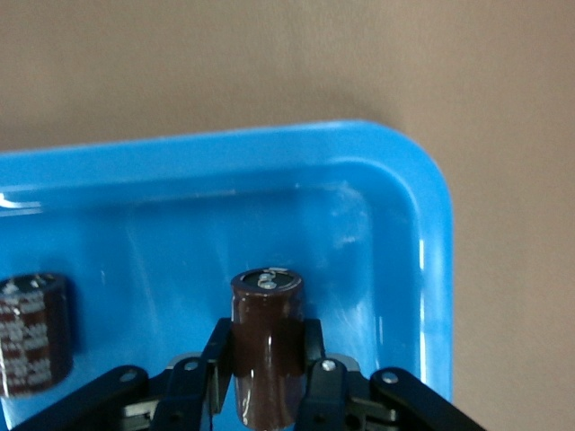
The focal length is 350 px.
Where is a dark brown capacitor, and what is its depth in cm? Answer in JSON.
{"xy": [268, 295], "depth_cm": 13.0}
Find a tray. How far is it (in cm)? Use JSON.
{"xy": [150, 222], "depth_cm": 15.6}
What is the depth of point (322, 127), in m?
0.115
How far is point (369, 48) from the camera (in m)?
0.139
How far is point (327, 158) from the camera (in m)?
0.116
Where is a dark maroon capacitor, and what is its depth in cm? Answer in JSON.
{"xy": [34, 329], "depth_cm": 14.2}
